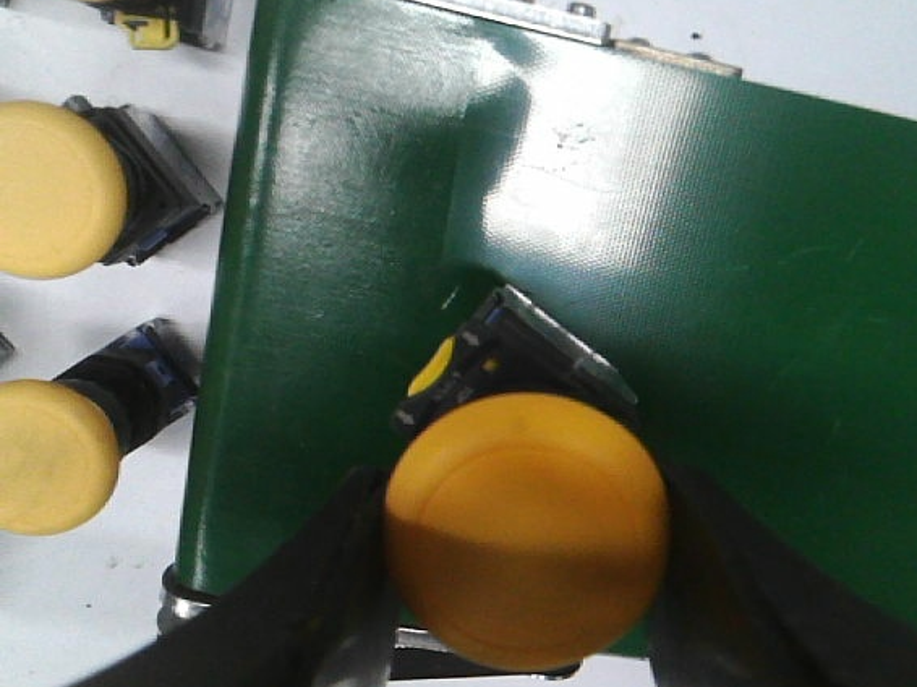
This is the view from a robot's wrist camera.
To hide the yellow button seen at (x=59, y=448), which half of the photo should you cover, the right or left? left
Sweeping the gripper from the image's right edge toward its left edge, which object does it meet first, the yellow button seen at (x=59, y=448) or the orange-yellow mushroom-capped button seen at (x=527, y=519)? the orange-yellow mushroom-capped button
Using a heat-style depth colormap where near is light and far is dark, would the yellow button seen at (x=59, y=448) or the orange-yellow mushroom-capped button seen at (x=527, y=519) be the lighter patch? Answer the orange-yellow mushroom-capped button seen at (x=527, y=519) or the yellow button seen at (x=59, y=448). the orange-yellow mushroom-capped button
If a sonar at the camera pinged, whose echo would come back first, the orange-yellow mushroom-capped button seen at (x=527, y=519) or the yellow button seen at (x=59, y=448)? the orange-yellow mushroom-capped button
